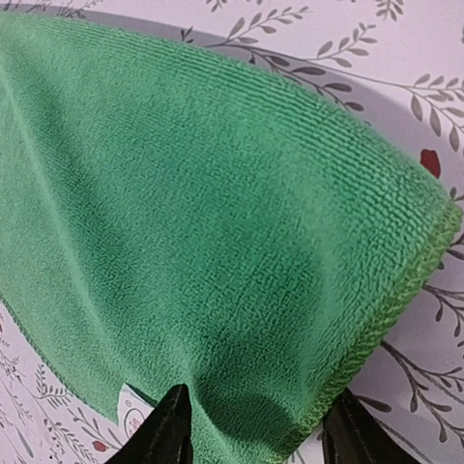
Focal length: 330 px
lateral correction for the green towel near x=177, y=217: Left
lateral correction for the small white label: Left
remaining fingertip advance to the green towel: 3.1 cm
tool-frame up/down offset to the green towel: 4.7 cm up
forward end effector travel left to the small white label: 0.5 cm
